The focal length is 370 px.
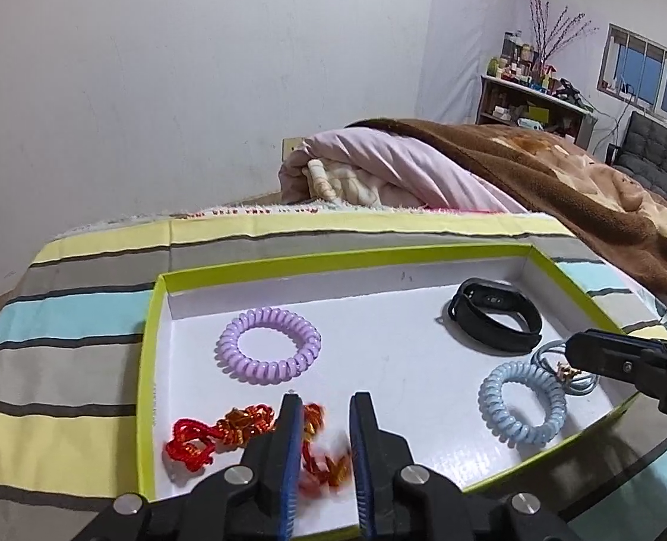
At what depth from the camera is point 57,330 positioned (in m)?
0.188

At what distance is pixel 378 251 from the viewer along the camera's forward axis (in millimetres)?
235

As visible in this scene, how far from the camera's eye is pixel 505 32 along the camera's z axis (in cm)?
195.4

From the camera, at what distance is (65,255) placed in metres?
0.258

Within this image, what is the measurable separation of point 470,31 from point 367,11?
2.892 ft

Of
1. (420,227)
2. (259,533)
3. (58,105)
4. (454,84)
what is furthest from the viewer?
(454,84)

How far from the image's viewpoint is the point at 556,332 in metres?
0.232

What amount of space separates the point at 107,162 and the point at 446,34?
1750 mm

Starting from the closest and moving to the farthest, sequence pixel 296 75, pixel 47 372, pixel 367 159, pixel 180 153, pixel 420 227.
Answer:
pixel 47 372 < pixel 420 227 < pixel 367 159 < pixel 180 153 < pixel 296 75

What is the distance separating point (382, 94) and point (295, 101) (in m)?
0.491

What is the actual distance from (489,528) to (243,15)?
1.320m

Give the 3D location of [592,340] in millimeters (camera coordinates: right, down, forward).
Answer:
(135, 32, 152)

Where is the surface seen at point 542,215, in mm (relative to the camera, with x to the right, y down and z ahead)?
(270, -78, 415)

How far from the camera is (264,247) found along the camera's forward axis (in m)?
0.286

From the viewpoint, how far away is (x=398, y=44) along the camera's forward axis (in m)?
1.452

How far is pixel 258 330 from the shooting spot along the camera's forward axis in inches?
8.15

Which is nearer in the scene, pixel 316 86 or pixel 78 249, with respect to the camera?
pixel 78 249

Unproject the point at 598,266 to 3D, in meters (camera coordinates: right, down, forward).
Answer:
(0.298, -0.014, 0.332)

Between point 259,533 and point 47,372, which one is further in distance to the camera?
point 47,372

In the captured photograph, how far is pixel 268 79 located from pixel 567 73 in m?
2.107

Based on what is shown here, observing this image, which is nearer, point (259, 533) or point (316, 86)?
point (259, 533)

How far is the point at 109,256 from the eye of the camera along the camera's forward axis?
0.261 metres

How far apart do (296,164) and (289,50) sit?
0.772 m
